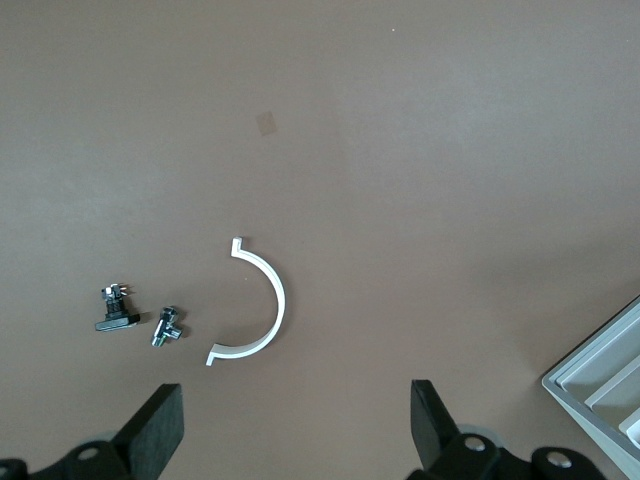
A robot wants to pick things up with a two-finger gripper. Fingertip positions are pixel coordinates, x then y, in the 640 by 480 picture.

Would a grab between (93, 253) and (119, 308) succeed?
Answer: No

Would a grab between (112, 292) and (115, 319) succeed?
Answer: No

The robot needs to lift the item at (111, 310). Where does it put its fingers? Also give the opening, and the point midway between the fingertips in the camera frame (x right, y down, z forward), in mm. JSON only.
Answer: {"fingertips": [[103, 282], [126, 331]], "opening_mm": 81, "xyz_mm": [-308, 93, 571]}

